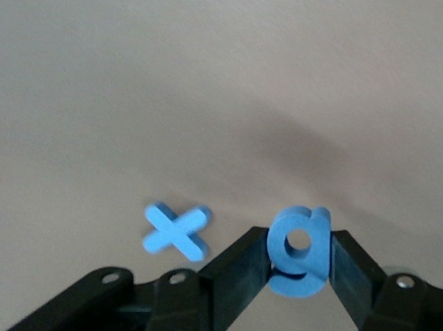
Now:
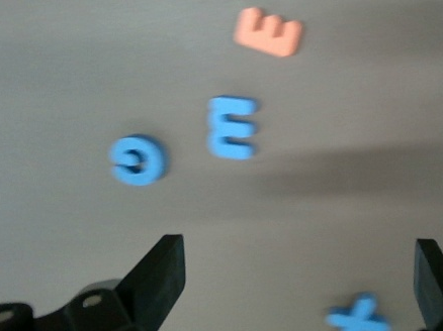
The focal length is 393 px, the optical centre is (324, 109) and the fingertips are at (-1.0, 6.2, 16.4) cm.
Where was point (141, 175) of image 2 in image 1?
out of view
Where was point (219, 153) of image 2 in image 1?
out of view
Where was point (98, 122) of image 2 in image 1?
out of view
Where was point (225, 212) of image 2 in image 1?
[115, 15]
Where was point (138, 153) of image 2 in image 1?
out of view
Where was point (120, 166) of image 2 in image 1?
out of view
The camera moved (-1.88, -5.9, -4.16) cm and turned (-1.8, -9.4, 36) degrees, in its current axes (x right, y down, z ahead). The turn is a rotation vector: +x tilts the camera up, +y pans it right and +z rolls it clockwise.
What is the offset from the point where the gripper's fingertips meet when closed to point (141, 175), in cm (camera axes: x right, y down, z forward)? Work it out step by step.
Match in image 1: out of view, so can't triangulate
Depth ≈ 24.2 cm
Right of the camera = (x - centre x) × depth / focal length = (141 - 324) × 24.2 / 393 = -11.3 cm
Down from the camera = (y - centre y) × depth / focal length = (175 - 109) × 24.2 / 393 = 4.1 cm
From the fingertips = (right, down, depth) - fingertips = (-11.3, 4.1, 24.2) - (-1.0, 6.2, 16.4) = (-10.3, -2.1, 7.8) cm
Is that point where the fingertips would close? no
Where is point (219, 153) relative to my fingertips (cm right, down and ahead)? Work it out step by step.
Match in image 1: out of view, so can't triangulate
Depth ≈ 23.4 cm
Right of the camera = (x - centre x) × depth / focal length = (219 - 324) × 23.4 / 393 = -6.3 cm
Down from the camera = (y - centre y) × depth / focal length = (153 - 109) × 23.4 / 393 = 2.6 cm
From the fingertips = (right, down, depth) - fingertips = (-6.3, 2.6, 23.4) - (-1.0, 6.2, 16.4) = (-5.3, -3.6, 7.0) cm
Is that point where the fingertips would close? no
